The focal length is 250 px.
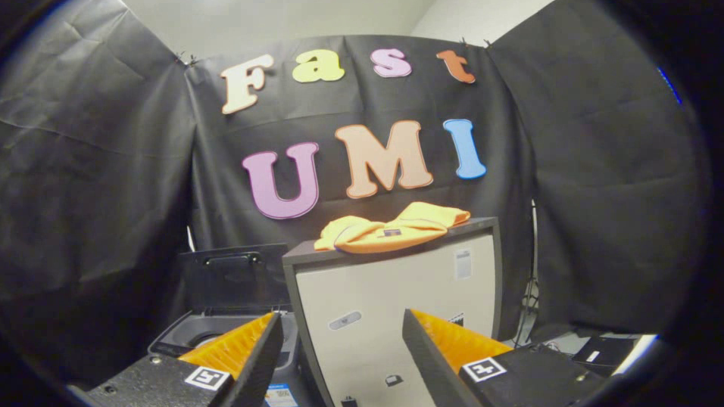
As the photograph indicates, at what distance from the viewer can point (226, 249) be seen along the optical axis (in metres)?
0.592

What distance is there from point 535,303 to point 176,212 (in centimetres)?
175.3

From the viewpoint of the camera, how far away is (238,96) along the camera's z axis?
2.838 ft

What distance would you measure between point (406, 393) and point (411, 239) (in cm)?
42.3

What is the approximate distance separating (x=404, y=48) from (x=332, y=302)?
126.5 centimetres

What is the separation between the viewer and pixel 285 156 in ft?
2.854

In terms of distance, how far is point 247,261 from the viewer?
600mm

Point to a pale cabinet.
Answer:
(399,340)

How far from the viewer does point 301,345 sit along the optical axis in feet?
1.390

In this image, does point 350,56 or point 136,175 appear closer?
point 136,175

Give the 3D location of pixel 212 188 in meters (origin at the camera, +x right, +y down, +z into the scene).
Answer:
(-0.577, -0.072, 0.837)

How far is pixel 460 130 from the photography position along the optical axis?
3.043ft

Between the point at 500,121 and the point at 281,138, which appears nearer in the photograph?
the point at 281,138

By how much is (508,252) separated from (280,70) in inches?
53.30

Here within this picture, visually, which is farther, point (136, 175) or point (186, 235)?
point (186, 235)

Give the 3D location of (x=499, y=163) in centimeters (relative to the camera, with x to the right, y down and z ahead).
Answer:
(58.7, -19.8, 93.2)

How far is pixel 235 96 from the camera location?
2.833 feet

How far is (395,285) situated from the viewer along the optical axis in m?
0.376
